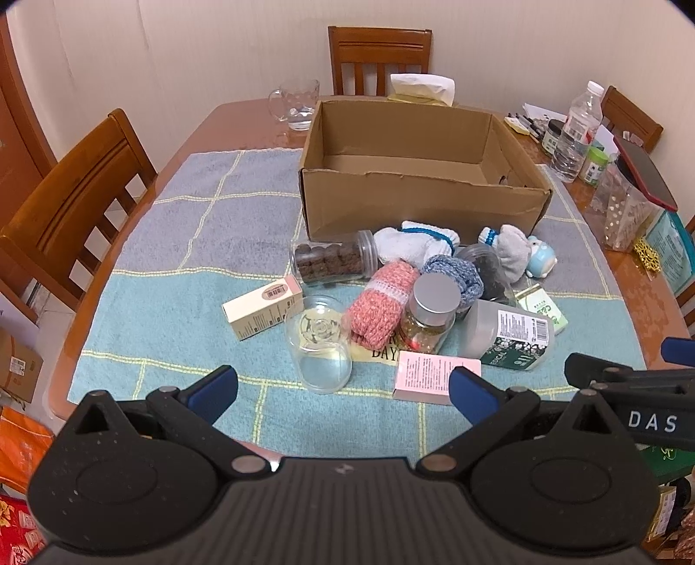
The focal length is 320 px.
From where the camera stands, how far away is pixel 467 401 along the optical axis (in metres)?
0.116

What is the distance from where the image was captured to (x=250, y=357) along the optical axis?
0.311m

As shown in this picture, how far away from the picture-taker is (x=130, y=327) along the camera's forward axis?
0.329m

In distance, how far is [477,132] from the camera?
461 mm

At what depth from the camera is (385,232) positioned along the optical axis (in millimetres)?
340

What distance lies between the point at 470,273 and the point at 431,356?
8.3 cm

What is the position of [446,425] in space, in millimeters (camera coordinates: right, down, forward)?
(94, 123, 267)

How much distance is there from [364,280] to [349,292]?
0.96 inches

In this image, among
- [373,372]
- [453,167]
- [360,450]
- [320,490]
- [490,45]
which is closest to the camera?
[320,490]

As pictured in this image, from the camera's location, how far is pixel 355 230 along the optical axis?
37.6 cm

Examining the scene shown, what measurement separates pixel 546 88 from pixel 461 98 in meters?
0.417

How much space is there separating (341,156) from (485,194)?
282 mm

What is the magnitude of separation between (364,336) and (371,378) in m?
0.041

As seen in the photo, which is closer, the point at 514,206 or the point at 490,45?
the point at 514,206

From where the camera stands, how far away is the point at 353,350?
31.6cm

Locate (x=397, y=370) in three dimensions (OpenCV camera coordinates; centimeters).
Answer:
(4.8, 7.1, 28.1)

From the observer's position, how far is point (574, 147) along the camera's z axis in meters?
0.442

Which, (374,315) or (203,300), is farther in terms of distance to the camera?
(203,300)

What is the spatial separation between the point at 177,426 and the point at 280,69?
1.377 metres

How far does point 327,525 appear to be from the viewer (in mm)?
43

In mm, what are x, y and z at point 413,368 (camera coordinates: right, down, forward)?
(61, 68, 273)

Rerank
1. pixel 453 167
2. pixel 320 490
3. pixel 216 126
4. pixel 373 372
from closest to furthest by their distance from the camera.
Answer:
pixel 320 490 → pixel 373 372 → pixel 453 167 → pixel 216 126

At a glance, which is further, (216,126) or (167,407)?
(216,126)
